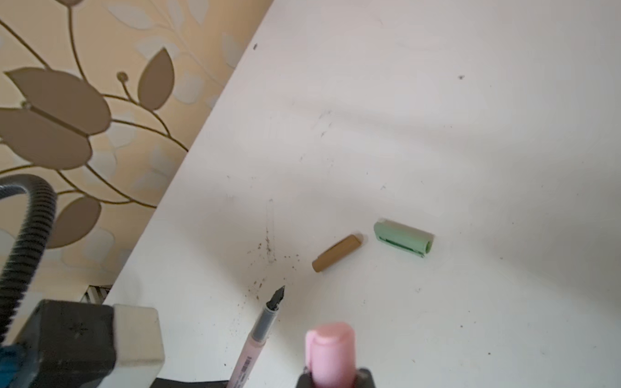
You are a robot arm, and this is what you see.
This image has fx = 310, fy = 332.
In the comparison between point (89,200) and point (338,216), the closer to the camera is point (338,216).
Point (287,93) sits 0.504 metres from the camera.
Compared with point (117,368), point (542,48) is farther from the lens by 0.157 metres.
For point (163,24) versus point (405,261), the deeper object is point (163,24).
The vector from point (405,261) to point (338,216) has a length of 0.094 metres.
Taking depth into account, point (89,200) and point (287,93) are 0.427 metres apart.
